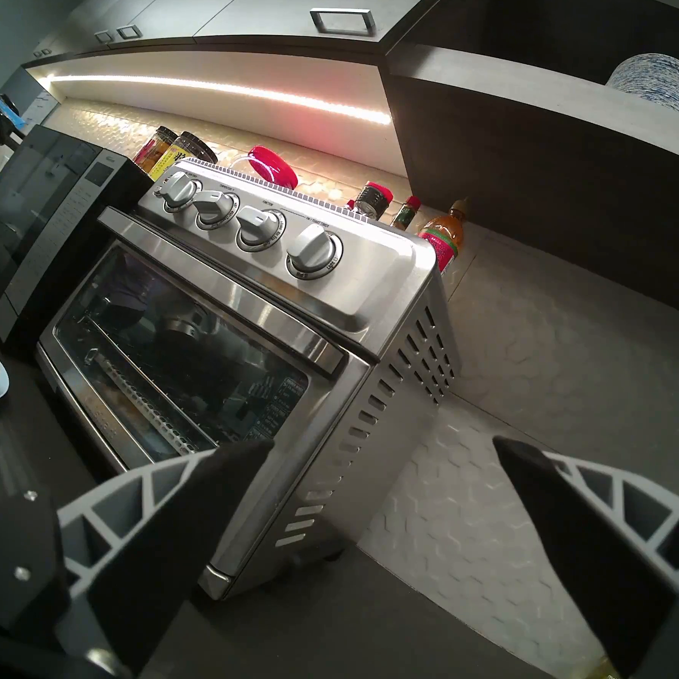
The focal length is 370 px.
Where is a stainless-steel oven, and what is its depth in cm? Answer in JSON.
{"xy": [191, 344], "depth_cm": 32.2}
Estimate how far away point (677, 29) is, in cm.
45.6
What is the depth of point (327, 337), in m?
0.29
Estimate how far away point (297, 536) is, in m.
0.32
